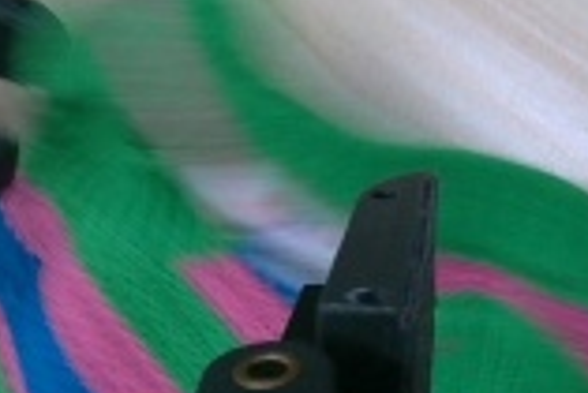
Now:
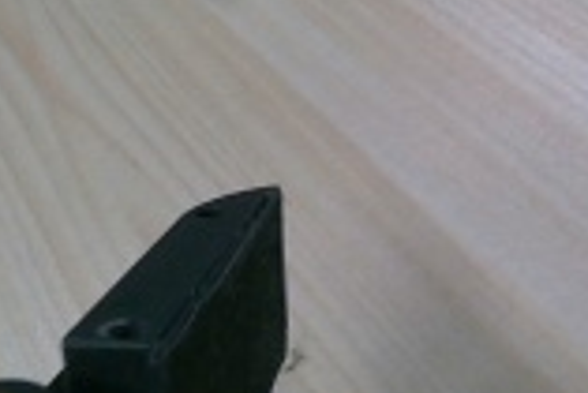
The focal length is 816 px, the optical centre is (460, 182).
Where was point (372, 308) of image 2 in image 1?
out of view
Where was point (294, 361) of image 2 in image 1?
out of view
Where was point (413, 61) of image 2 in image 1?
out of view
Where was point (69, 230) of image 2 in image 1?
out of view
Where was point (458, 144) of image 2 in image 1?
out of view
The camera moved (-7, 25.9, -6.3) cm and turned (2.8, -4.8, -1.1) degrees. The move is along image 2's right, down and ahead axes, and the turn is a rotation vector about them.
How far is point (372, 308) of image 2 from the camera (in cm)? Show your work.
Same point in image 1: out of view, so can't triangulate
Estimated depth ≈ 13.2 cm
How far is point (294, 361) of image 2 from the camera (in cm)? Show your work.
Same point in image 1: out of view, so can't triangulate
Estimated depth ≈ 13.2 cm
